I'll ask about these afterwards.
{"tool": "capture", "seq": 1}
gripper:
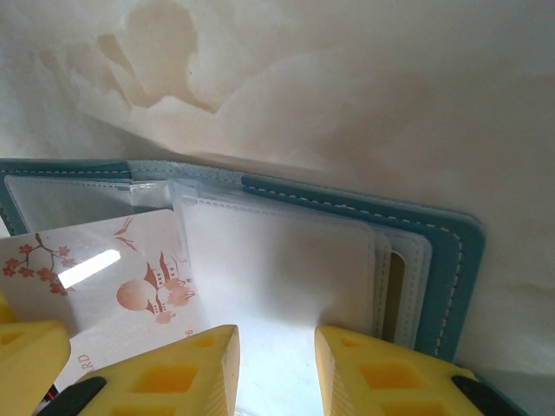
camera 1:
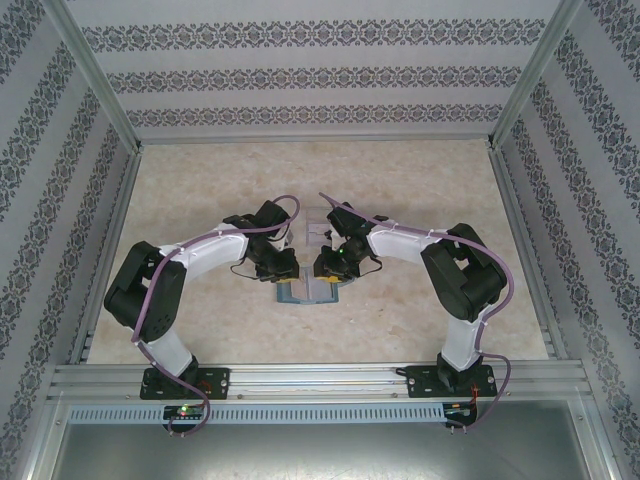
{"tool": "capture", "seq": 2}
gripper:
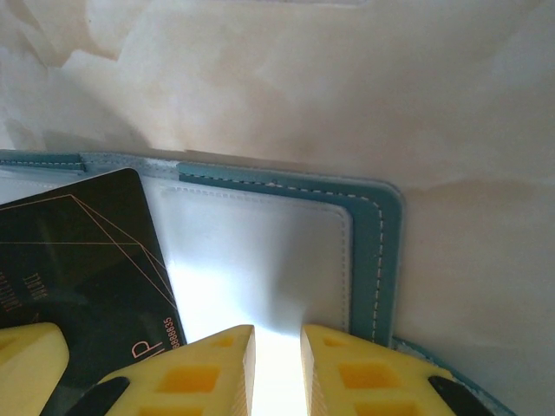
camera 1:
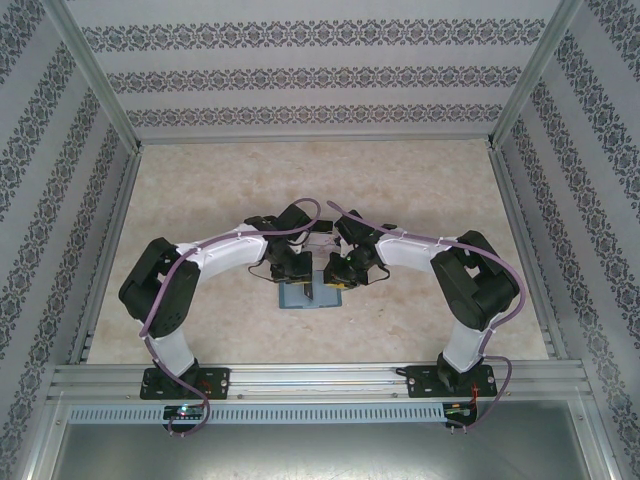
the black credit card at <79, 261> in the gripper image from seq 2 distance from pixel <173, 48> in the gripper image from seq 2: 62 millimeters.
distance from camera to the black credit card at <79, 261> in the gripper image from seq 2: 93 millimeters.
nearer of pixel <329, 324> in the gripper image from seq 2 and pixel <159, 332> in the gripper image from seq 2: Pixel <329, 324> in the gripper image from seq 2.
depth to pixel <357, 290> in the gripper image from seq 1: 80 millimeters.
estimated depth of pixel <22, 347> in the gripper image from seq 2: 83 millimeters.
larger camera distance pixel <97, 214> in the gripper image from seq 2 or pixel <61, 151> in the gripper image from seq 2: Pixel <61, 151> in the gripper image from seq 2.
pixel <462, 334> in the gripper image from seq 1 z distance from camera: 79 millimeters.
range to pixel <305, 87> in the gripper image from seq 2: 68 millimeters.
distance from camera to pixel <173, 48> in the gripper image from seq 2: 79 millimeters.
